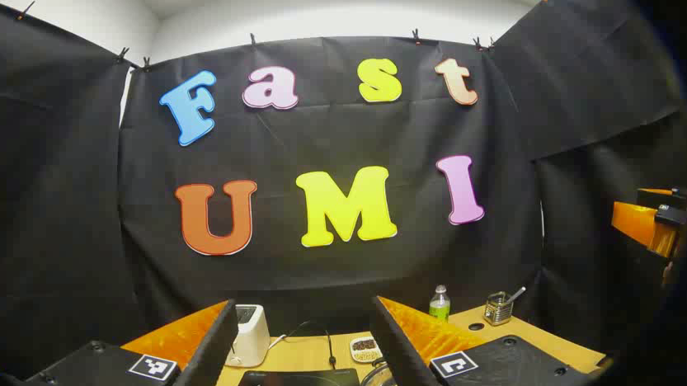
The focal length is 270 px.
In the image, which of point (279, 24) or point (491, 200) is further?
point (279, 24)

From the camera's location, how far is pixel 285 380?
443mm

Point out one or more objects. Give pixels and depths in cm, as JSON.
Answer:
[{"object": "small metal holder", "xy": [499, 308], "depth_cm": 65.2}, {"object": "green bottle", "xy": [439, 303], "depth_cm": 64.4}, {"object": "white toaster", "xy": [249, 334], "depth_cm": 52.8}, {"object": "wooden tabletop", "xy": [310, 355], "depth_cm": 63.0}]

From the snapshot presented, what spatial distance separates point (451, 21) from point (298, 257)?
1.928 meters

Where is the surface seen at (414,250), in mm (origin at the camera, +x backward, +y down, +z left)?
(-937, 239, -268)

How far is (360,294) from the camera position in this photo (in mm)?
889

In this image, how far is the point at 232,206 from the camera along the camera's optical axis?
0.881m

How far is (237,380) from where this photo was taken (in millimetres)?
459

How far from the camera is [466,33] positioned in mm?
1315

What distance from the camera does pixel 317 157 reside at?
3.152ft

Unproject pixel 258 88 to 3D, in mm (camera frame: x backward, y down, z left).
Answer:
(-963, -488, 336)

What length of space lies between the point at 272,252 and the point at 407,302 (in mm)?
543

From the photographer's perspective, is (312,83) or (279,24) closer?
(312,83)

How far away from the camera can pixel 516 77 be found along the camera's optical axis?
0.996 meters

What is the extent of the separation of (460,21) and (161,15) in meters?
2.270

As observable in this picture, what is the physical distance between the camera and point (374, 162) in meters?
0.989

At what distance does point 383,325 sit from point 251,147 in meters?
0.925

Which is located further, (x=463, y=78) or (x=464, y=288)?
(x=463, y=78)
